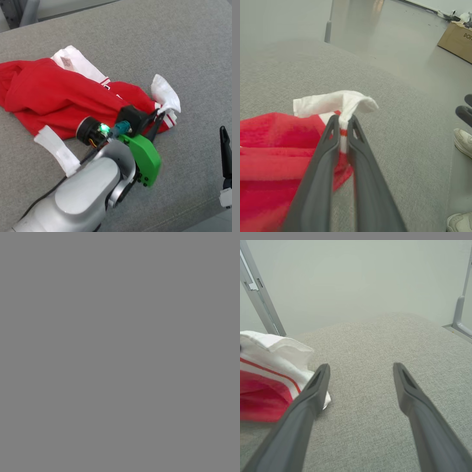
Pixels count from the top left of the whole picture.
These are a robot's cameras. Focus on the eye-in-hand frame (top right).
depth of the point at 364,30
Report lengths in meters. 1.741 m
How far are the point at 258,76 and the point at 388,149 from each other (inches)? 10.3 in
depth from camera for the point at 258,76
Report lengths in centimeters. 26.9 cm
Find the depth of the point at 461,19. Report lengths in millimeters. 2950 mm
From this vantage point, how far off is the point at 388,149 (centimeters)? 24.7 cm
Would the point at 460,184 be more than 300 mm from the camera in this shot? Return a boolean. True
